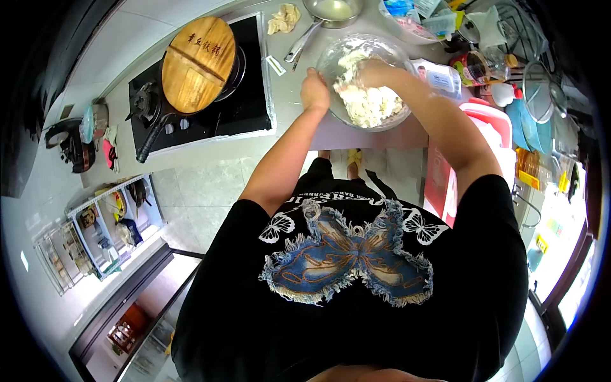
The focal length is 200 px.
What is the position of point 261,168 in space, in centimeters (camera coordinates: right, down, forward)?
(-7.3, -3.7, 34.8)

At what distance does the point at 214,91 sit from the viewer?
44.0 cm

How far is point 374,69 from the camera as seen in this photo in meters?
0.308

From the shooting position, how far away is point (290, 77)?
0.544 m

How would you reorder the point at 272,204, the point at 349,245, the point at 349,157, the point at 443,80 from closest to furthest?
the point at 349,245 < the point at 272,204 < the point at 443,80 < the point at 349,157

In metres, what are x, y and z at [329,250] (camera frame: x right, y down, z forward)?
(0.030, 0.067, 0.201)

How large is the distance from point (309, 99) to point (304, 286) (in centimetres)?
38.0

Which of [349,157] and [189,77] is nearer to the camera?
[189,77]

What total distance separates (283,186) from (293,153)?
0.218 feet

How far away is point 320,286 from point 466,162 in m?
0.283

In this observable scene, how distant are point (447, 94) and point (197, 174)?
184.5 centimetres

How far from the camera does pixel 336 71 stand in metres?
0.494

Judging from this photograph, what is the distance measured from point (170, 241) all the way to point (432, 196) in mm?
2580

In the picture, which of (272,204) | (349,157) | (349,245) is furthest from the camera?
(349,157)

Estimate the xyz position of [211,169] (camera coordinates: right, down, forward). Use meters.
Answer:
(-0.795, -0.172, 1.581)

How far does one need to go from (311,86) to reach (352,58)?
0.436 ft

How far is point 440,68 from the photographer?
1.294 feet

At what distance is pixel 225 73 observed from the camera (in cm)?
41.4

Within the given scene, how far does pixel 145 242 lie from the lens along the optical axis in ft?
4.906

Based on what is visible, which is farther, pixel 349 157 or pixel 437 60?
pixel 349 157

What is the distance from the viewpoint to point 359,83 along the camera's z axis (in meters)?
0.344

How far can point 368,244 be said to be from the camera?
8.21 inches
